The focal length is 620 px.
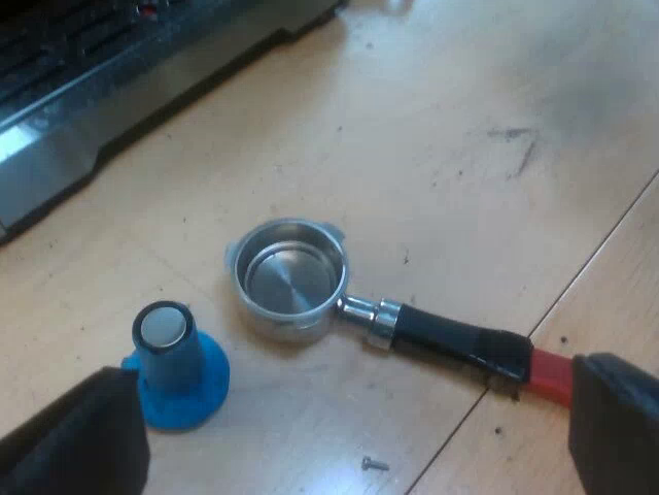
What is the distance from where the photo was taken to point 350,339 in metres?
0.340

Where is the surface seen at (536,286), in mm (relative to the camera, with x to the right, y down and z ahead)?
(119, 14, 374)

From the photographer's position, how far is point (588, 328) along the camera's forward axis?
0.365 m

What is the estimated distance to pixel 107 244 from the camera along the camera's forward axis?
34.7cm

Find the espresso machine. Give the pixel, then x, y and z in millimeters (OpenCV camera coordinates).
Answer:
[82, 113], at (-132, -78, 327)

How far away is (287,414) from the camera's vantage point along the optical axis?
0.315 metres

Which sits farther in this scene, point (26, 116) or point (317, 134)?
point (317, 134)

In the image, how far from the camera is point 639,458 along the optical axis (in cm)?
9.6

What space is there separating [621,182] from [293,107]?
226 mm

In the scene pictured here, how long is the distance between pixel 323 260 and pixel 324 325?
3.7 cm

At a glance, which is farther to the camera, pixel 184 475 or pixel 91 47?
pixel 91 47

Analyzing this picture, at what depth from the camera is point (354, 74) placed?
0.439m

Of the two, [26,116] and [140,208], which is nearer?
[26,116]

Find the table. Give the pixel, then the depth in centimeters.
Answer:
[463,124], 43.0 centimeters

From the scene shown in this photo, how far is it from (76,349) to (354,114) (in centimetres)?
22.7

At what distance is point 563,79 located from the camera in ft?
1.533

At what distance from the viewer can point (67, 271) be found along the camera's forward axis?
1.102 feet

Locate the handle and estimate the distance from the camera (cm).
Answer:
(453,340), 32.1 cm

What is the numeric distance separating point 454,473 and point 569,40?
13.84 inches

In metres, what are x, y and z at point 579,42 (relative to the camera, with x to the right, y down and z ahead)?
(0.188, -0.172, 0.490)
